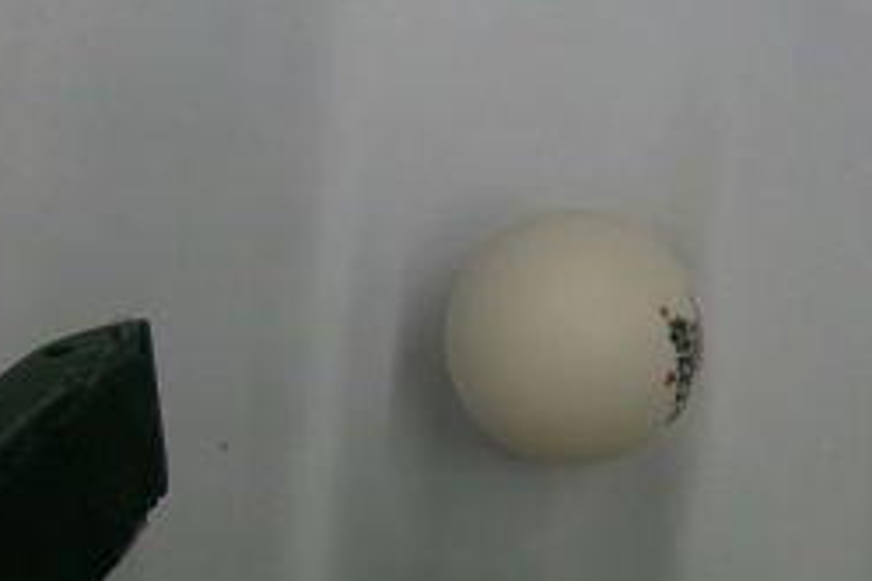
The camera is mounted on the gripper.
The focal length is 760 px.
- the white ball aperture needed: 3.8 centimetres
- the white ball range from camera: 10.6 centimetres
